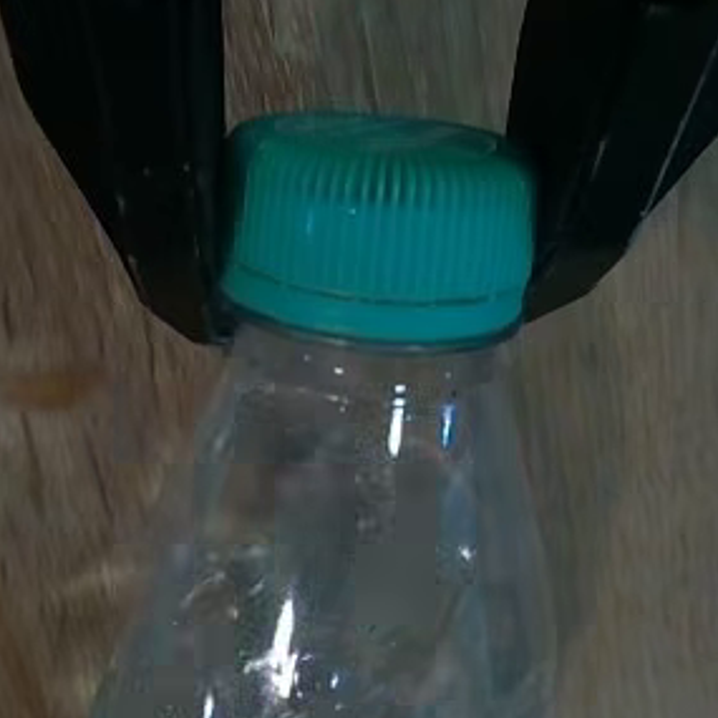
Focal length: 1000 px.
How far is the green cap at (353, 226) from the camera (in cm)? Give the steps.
Physical size ≈ 2.4 cm
Edges: (236, 216), (530, 242)
Size in the image = √((530 - 236)² + (242 - 216)²) = 295 px
Depth = focal length × physical size / size in the image = 1000 × 2.4 / 295 = 8.1 cm
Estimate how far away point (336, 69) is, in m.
0.171
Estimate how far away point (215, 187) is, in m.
0.084
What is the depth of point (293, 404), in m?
0.088
